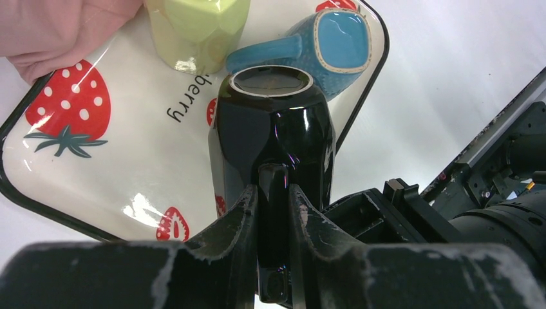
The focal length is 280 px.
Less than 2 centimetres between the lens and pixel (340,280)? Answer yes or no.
No.
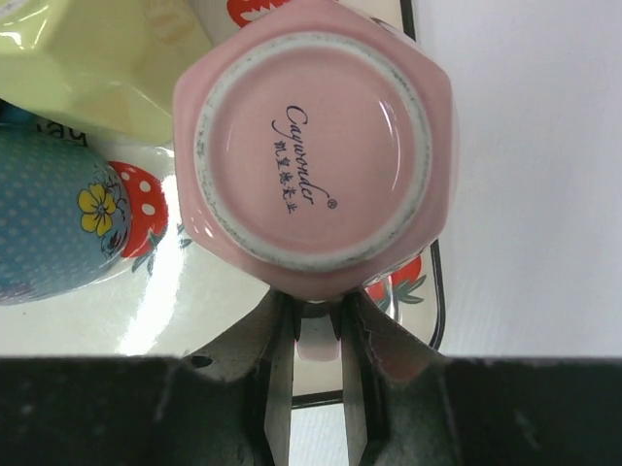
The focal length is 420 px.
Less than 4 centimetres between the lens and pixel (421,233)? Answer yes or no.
No.
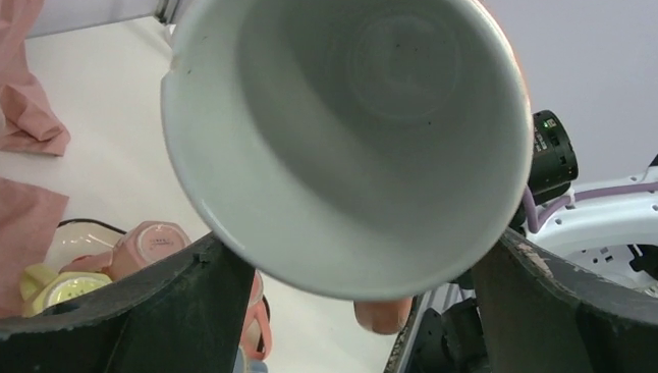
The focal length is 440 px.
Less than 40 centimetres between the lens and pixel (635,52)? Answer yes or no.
No.
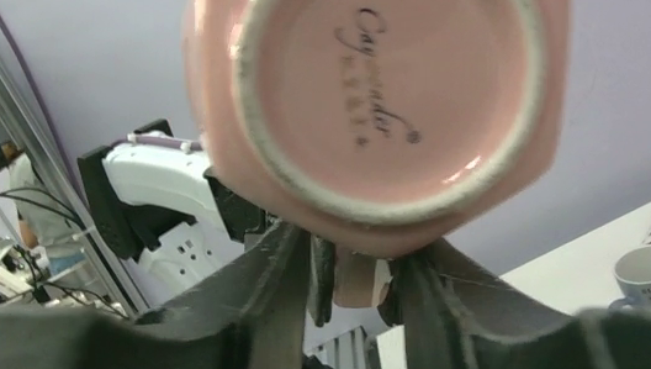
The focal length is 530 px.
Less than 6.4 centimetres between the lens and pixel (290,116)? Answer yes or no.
No.
